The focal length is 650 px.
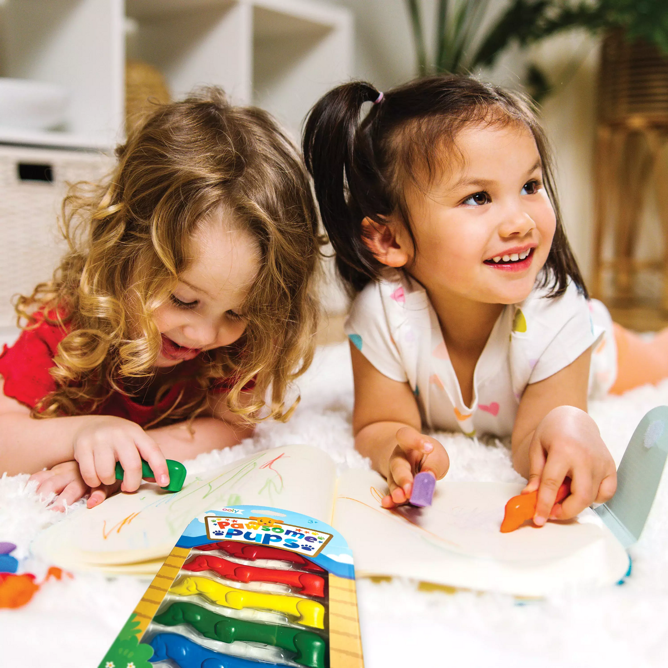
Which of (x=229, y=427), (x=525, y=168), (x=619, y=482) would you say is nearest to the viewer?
(x=619, y=482)

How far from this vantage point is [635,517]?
493mm

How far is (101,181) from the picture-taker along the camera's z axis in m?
0.79

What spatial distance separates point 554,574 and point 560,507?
0.09 meters

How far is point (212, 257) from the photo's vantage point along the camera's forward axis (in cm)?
62

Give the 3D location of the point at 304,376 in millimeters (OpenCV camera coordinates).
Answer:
(-48, 69, 1065)

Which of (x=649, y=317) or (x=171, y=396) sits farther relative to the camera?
(x=649, y=317)

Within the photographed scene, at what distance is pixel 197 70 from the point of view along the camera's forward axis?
1610 millimetres

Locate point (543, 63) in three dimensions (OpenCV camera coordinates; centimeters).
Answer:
(78, -101, 245)

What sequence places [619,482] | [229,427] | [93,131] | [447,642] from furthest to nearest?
[93,131] → [229,427] → [619,482] → [447,642]

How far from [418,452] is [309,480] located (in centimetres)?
10

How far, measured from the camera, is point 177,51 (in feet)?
5.42

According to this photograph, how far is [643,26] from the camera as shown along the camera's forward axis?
1810 millimetres

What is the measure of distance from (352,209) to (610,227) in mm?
2180

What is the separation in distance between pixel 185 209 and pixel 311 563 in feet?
1.14

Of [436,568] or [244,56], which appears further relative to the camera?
[244,56]

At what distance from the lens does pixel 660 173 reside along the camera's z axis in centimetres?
216

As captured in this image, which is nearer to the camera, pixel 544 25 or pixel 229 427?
pixel 229 427

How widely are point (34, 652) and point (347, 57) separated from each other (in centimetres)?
171

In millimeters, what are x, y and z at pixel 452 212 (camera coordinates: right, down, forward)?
(119, -122, 655)

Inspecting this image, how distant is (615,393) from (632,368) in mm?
49

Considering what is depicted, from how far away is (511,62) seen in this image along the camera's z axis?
241 cm

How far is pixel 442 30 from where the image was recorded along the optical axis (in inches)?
77.4
